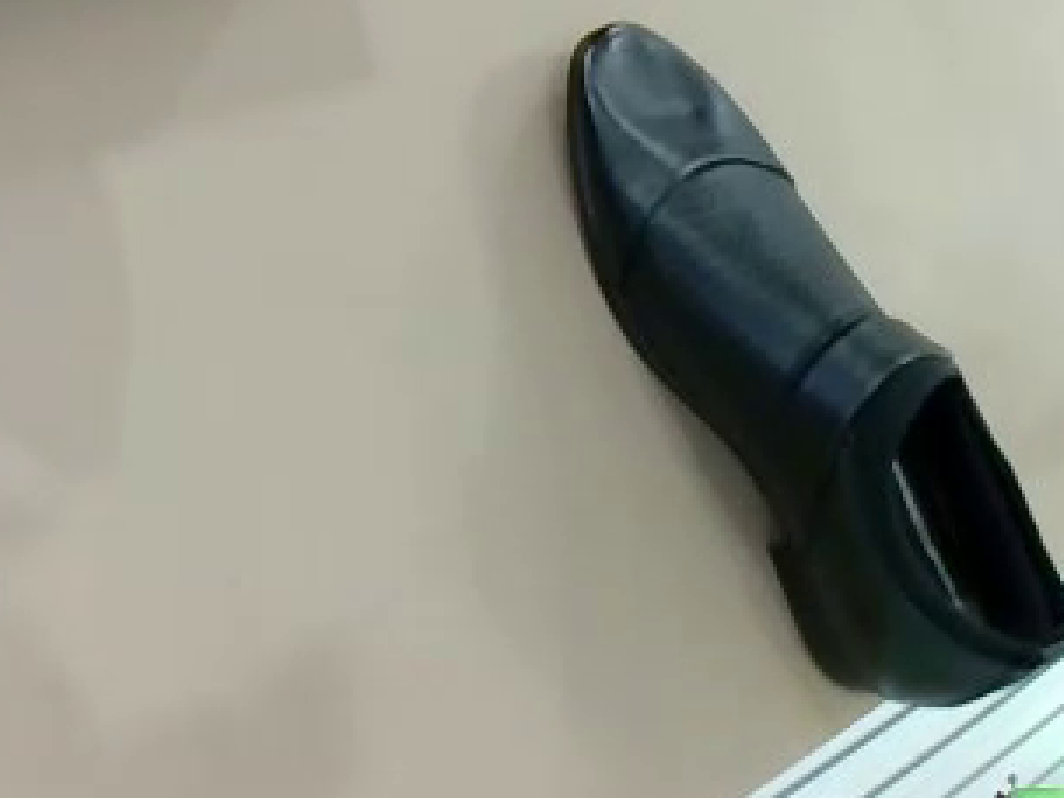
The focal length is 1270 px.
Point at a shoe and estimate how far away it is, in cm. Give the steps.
Pixel: (925, 589)
Endpoints: (603, 28), (989, 690)
Apparent size = √((989 - 603)² + (690 - 28)²) = 766 px
Actual size ≈ 26.9 cm
Depth = focal length · actual size / apparent size = 1270 · 26.9 / 766 = 44.6 cm
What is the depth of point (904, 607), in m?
0.413
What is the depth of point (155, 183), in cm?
37.5
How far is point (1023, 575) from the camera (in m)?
0.439
